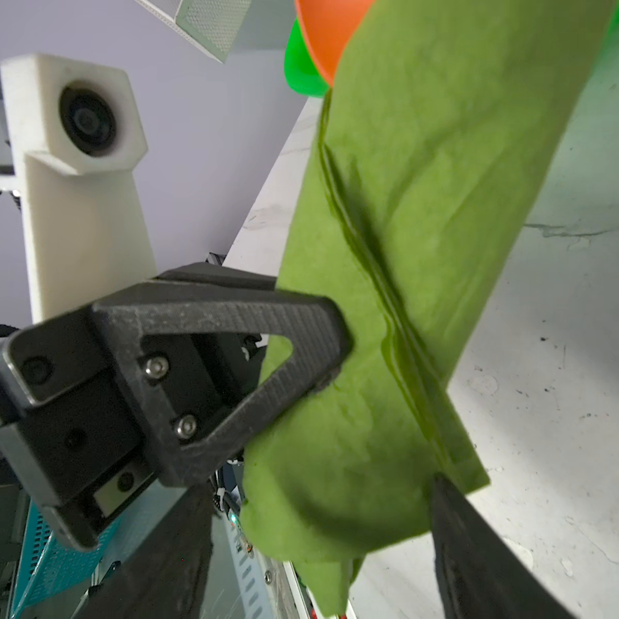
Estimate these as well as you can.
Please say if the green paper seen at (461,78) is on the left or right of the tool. right
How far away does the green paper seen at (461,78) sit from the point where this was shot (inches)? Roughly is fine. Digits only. 2
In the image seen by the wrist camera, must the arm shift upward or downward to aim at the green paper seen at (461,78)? up
